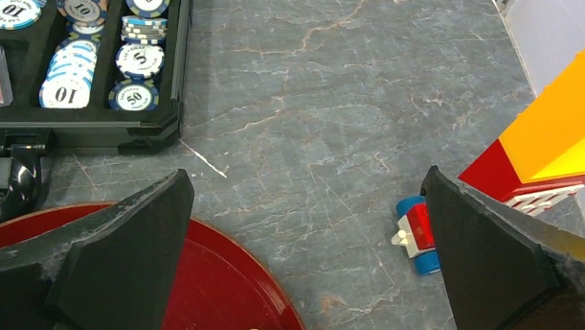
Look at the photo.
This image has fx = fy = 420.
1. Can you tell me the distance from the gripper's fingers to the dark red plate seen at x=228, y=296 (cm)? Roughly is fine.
19 cm.
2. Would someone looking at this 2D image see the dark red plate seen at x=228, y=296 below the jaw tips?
Yes.
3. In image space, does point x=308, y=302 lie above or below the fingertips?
Below.
